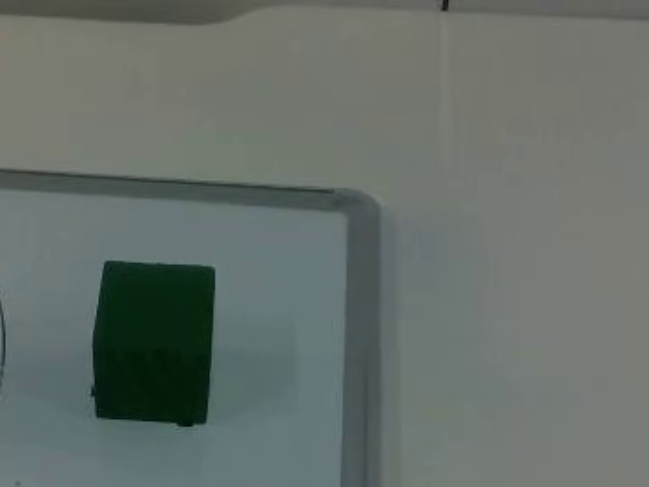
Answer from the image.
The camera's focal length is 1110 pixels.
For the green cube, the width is 4.9 centimeters.
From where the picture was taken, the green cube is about 44.8 centimeters away.
